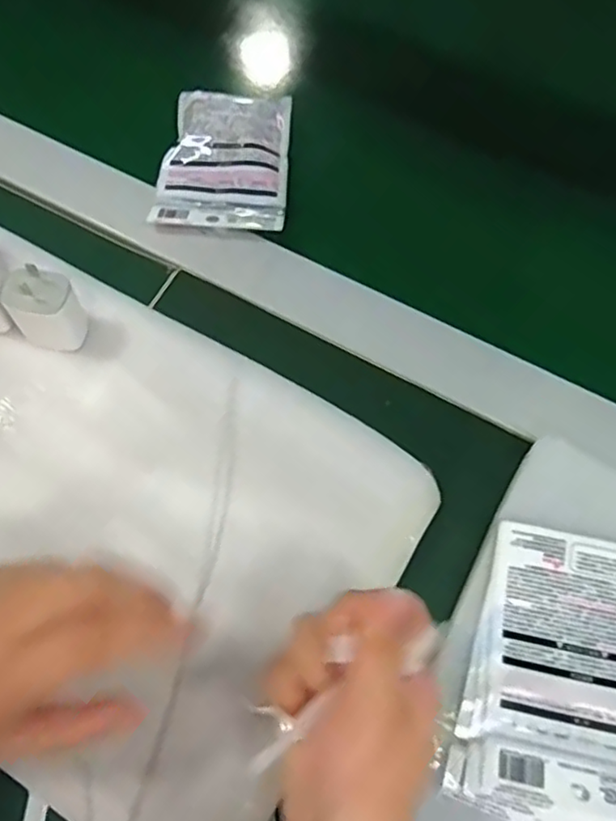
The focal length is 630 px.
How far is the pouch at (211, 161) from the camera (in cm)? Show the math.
Edge pixels: (160, 165), (288, 165)
Actual span ≈ 9.6 cm
Span in pixels = 288 - 160 = 128 px
Depth = focal length * actual span / span in pixels = 630 * 9.6 / 128 = 47.2 cm
